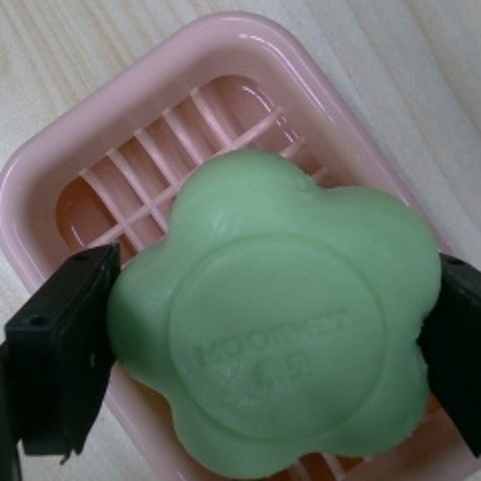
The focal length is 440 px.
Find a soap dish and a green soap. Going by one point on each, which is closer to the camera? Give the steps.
Soap dish: pixel (229, 91), depth ~ 11.5 cm
Green soap: pixel (269, 307), depth ~ 6.2 cm
Compare the depths: 6.2 < 11.5
Closer to the camera: green soap
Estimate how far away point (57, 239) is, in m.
0.109
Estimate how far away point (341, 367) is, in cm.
6.3
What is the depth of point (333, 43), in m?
0.129
